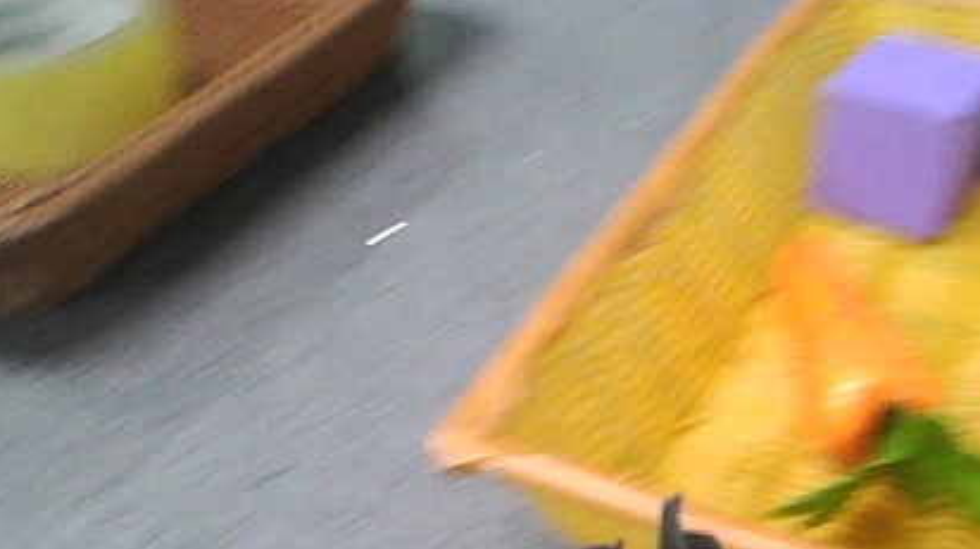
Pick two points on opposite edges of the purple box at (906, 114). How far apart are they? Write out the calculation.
Physical size ≈ 8.4 cm
Edge pixels: (871, 221), (931, 41)
Size in the image = √((931 - 871)² + (221 - 41)²) = 190 px
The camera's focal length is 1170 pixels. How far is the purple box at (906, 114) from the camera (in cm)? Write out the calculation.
Depth = focal length · physical size / size in the image = 1170 · 8.4 / 190 = 51.7 cm
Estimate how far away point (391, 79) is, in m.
0.644
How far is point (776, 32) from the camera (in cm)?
54.2
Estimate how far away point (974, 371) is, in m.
0.444
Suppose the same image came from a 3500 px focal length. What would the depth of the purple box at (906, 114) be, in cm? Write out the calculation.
Depth = focal length · physical size / size in the image = 3500 · 8.4 / 190 = 154.7 cm
